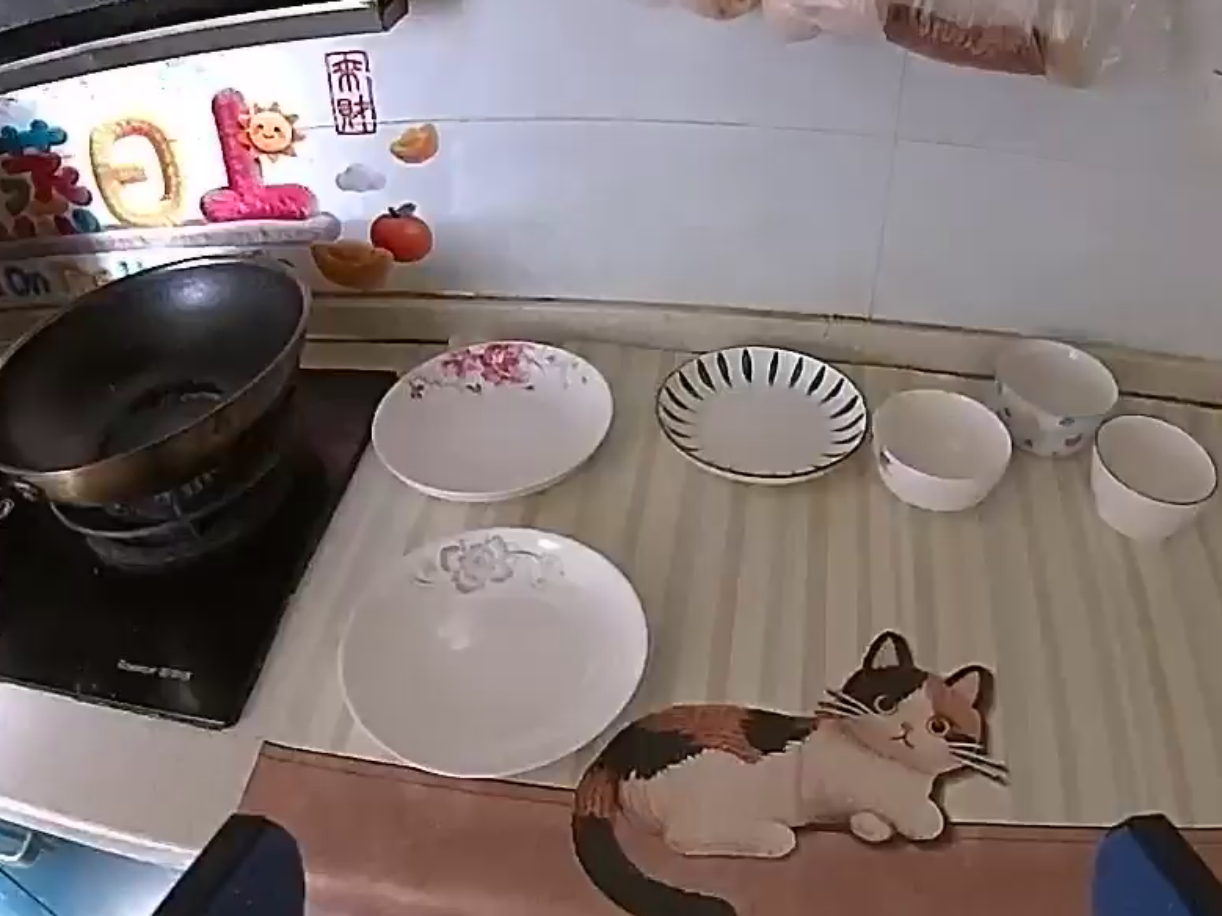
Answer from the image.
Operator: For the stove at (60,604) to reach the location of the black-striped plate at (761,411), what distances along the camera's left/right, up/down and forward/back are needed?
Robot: right by 0.582 m / up by 0.167 m / forward by 0.185 m
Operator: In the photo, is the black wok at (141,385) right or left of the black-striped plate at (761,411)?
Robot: left
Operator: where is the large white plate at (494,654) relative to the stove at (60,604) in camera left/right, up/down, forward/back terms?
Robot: right by 0.383 m / down by 0.027 m / back by 0.006 m
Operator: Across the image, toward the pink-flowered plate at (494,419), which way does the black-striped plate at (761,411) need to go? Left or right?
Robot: left
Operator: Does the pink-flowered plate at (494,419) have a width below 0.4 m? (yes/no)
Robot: yes
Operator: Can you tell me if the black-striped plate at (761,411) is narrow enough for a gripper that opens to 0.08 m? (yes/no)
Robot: no
